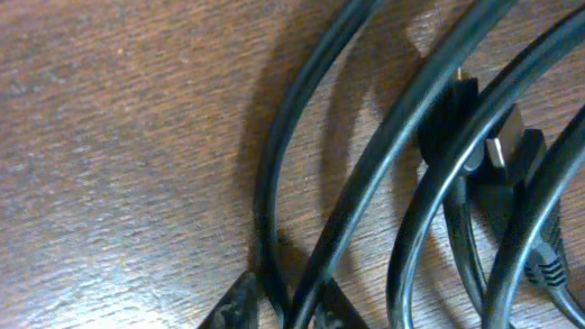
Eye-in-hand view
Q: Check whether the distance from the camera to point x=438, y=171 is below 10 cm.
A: yes
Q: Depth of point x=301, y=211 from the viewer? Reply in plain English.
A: The range from the camera to point x=301, y=211 is 9.5 cm.
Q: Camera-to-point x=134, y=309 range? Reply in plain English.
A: Point x=134, y=309 has a depth from the camera of 9.8 cm.
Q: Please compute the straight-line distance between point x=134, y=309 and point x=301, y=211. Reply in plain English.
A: Point x=134, y=309 and point x=301, y=211 are 5.3 cm apart.
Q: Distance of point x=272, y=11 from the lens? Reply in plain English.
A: The depth at point x=272, y=11 is 8.1 cm.
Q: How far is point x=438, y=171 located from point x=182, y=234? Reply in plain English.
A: Between point x=438, y=171 and point x=182, y=234, the distance is 6.4 cm.
